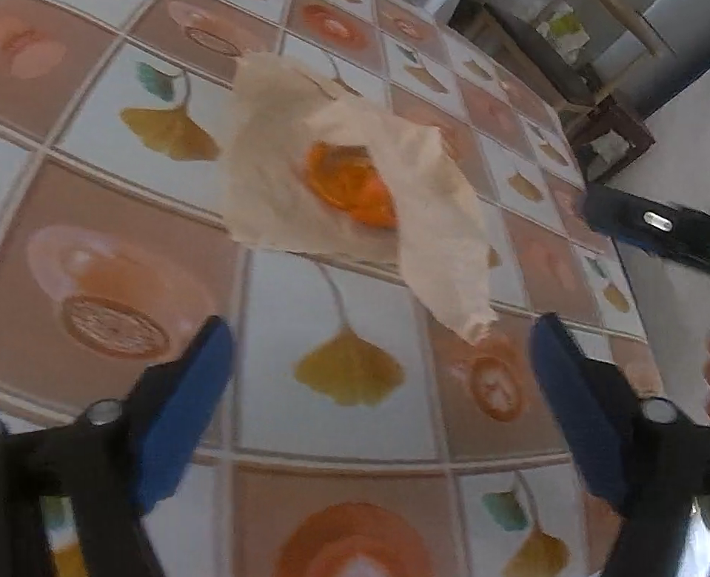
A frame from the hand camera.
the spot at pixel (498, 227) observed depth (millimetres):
325
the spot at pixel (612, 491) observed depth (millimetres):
68
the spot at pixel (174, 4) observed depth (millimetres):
242
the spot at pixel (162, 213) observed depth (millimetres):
176
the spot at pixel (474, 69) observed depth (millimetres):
487
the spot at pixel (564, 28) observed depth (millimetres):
1711
